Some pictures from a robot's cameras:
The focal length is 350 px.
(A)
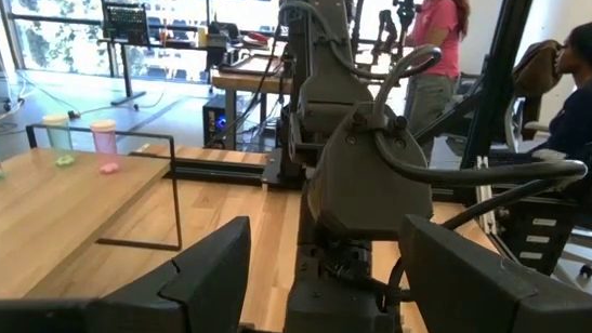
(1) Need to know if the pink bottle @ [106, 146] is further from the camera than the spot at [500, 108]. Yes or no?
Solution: No
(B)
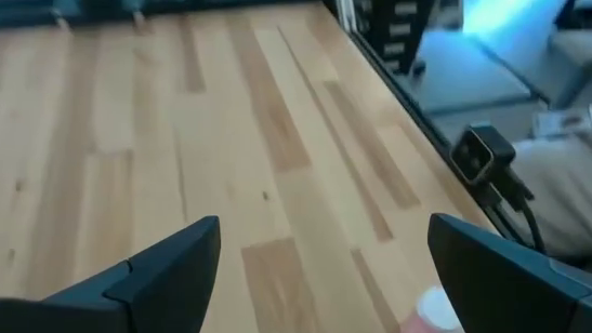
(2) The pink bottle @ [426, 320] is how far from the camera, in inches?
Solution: 8.3 inches
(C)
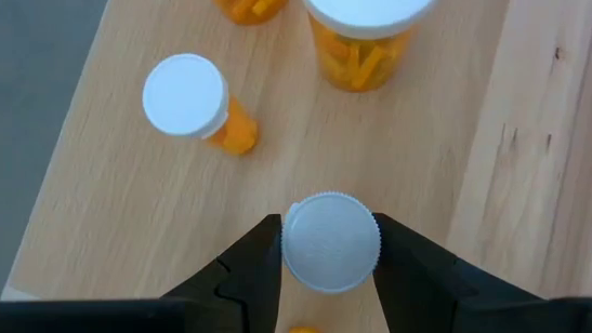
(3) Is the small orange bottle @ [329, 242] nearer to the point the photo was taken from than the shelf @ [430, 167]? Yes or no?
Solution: Yes
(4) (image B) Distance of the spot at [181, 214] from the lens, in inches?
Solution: 12.5 inches
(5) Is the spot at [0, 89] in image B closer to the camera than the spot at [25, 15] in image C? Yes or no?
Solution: Yes
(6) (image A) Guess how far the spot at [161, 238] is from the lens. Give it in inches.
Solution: 21.8 inches
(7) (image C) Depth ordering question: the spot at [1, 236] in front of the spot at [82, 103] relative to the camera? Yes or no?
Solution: No
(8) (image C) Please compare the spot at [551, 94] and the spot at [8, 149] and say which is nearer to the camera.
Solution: The spot at [551, 94]
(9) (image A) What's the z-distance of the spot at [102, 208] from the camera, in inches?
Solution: 13.8 inches
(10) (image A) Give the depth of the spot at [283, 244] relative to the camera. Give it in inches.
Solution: 22.2 inches
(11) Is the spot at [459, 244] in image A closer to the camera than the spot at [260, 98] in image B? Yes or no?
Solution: Yes
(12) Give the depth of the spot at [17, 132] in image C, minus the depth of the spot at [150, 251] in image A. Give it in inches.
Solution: 30.9 inches
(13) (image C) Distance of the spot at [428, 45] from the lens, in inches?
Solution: 6.3 inches
